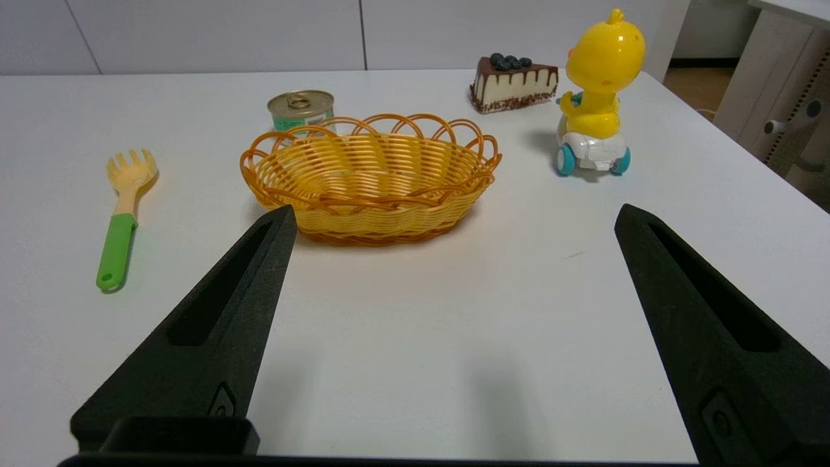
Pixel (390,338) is 0.0 centimeters above the work surface.
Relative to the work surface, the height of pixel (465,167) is 3.5 centimeters.
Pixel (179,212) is 0.0 centimeters above the work surface.
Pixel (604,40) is 11.2 centimeters above the work surface.
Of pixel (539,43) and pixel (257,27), pixel (257,27) is higher.
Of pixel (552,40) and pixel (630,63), pixel (552,40) is lower.
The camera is 19.3 centimeters above the work surface.
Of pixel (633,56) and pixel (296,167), pixel (633,56) is higher.
